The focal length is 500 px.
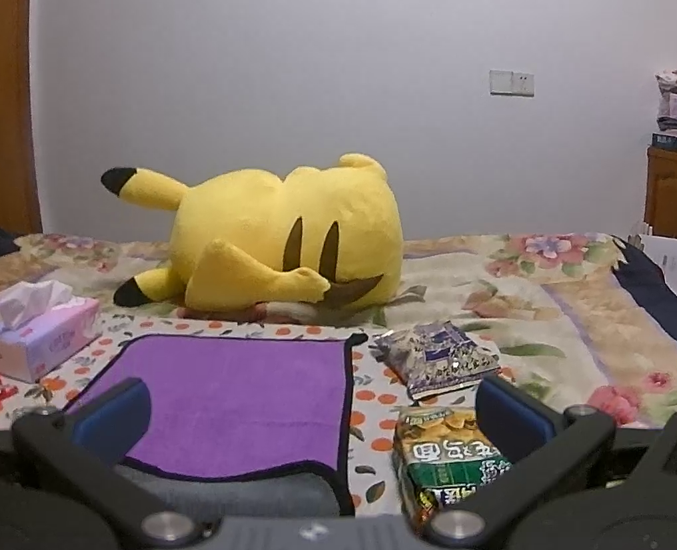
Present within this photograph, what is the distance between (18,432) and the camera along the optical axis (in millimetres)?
73

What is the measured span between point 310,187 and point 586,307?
1.650ft

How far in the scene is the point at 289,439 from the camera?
1.416 feet

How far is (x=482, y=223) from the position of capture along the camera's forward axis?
180.4 centimetres

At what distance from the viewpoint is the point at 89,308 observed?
607mm

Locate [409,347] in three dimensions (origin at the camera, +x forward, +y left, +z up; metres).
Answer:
(0.554, -0.081, -0.082)

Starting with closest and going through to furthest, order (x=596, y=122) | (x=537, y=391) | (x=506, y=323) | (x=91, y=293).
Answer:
1. (x=537, y=391)
2. (x=506, y=323)
3. (x=91, y=293)
4. (x=596, y=122)

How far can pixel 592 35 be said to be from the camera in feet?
5.046

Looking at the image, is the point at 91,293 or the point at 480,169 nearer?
the point at 91,293

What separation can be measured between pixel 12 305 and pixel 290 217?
1.411 ft

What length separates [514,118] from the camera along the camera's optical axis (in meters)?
1.674

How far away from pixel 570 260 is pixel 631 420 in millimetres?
555

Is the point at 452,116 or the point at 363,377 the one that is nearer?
the point at 363,377

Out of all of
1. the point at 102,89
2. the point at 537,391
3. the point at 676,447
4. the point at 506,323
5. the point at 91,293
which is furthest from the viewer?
the point at 102,89

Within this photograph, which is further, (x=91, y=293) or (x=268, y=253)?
(x=91, y=293)

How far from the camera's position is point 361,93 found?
1.706 metres

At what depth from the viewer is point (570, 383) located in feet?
1.781

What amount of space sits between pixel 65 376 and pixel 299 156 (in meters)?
1.403

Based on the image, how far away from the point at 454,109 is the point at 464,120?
2.17 inches

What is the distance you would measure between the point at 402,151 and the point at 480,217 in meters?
0.382

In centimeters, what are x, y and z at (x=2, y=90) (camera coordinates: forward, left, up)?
(157.8, 136.9, 75.6)

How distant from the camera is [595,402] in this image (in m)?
0.500

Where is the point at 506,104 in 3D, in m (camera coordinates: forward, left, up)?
(1.664, -0.619, 0.621)
